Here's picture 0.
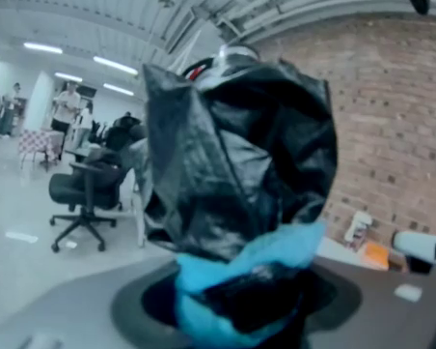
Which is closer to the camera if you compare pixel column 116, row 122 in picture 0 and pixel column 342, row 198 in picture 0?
pixel column 342, row 198 in picture 0
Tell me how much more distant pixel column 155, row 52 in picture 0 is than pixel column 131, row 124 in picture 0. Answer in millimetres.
roughly 1132mm
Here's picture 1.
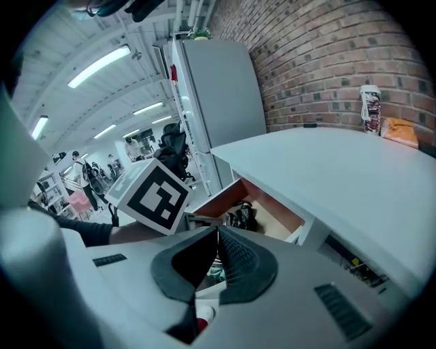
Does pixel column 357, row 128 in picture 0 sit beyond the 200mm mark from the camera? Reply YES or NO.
YES
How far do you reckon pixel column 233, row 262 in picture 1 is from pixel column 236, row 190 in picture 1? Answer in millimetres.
roughly 338mm
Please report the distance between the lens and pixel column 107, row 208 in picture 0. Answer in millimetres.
roughly 1019mm
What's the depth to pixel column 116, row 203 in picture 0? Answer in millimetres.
roughly 1122mm
